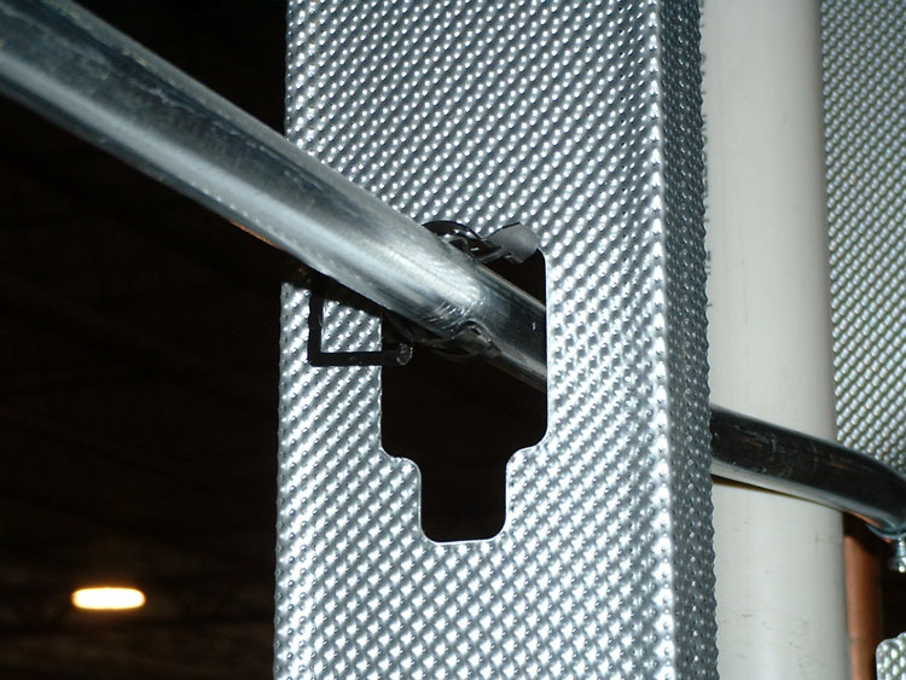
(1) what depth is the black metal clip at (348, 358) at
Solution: 45.8 centimetres
